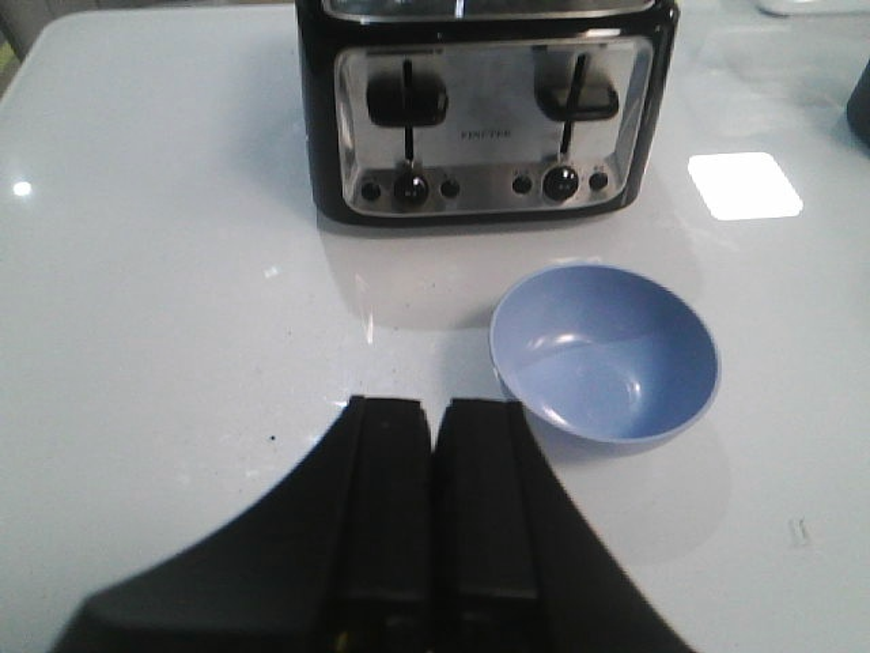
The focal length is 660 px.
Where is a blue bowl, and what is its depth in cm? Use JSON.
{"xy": [600, 350], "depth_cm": 45.4}
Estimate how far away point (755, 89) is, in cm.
68.9
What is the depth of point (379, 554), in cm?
7.8
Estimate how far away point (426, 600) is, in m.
0.072
